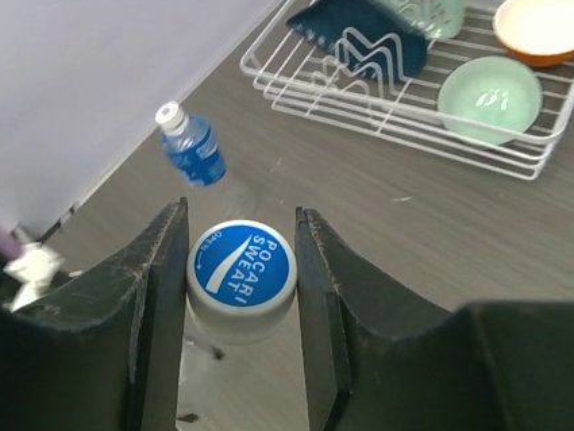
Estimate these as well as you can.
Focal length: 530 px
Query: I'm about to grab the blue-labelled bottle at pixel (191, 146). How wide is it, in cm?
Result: 5.9 cm
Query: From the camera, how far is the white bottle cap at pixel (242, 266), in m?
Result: 0.129 m
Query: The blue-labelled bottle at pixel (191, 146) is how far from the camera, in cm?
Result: 59.6 cm
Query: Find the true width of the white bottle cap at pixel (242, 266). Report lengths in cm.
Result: 2.6 cm
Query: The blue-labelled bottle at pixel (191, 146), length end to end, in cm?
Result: 10.8 cm
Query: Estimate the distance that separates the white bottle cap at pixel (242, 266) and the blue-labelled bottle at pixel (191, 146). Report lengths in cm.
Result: 47.3 cm
